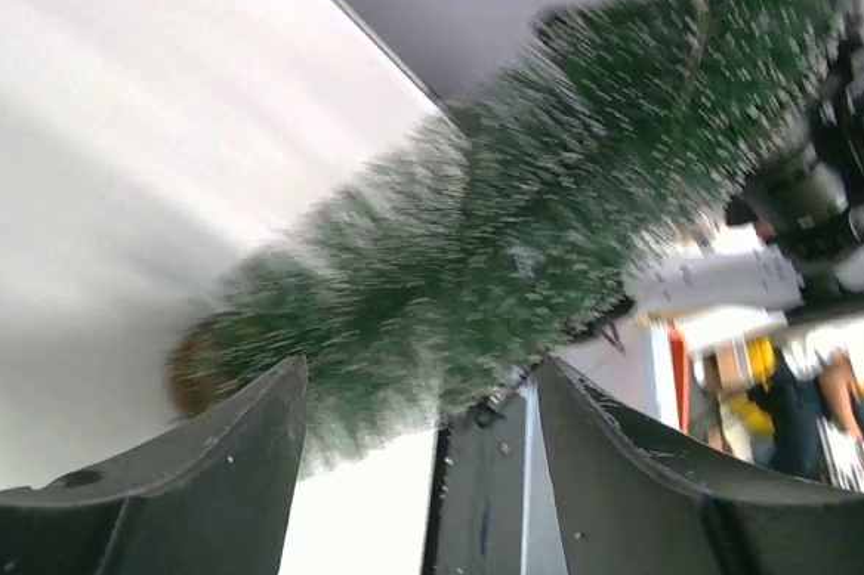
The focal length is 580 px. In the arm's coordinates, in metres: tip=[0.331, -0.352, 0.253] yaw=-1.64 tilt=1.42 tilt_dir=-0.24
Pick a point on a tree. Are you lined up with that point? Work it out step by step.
Tree: at (488, 234)
Where the gripper would land if it went straight down: (84, 477)
Offset right in the image ≈ 0.038 m
Offset up in the image ≈ 0.061 m
Image right, in the arm's axes = (cos(yaw), sin(yaw)) = (cos(-1.64), sin(-1.64)) = (-0.069, -0.998)
Image up, in the arm's axes = (-sin(yaw), cos(yaw)) = (0.998, -0.069)
Move = offset right · image right + offset up · image up = 0.038 · (-0.069, -0.998) + 0.061 · (0.998, -0.069) = (0.058, -0.042) m
Target = tip + move = (0.331, -0.352) + (0.058, -0.042) = (0.389, -0.394) m
Length of the move = √(0.058² + (-0.042)²) = 0.072 m
Lined up (within 0.02 m)? 0.072 ≥ 0.02, so no
